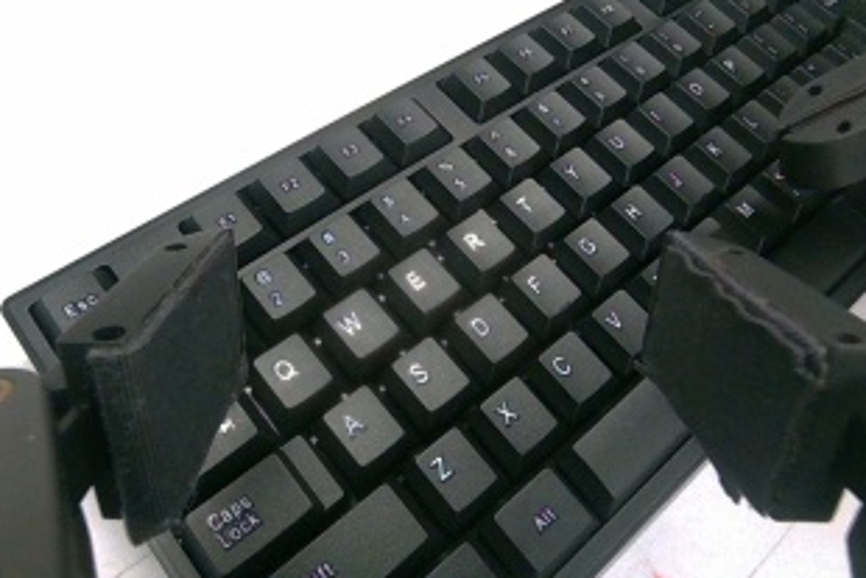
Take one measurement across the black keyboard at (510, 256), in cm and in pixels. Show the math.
True span ≈ 12.9 cm
Opposite edges: (416, 82), (649, 512)
Span in the image = √((649 − 416)² + (512 − 82)²) = 489 px
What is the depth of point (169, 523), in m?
0.081
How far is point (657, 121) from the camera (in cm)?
17.6
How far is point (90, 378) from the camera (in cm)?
7.2
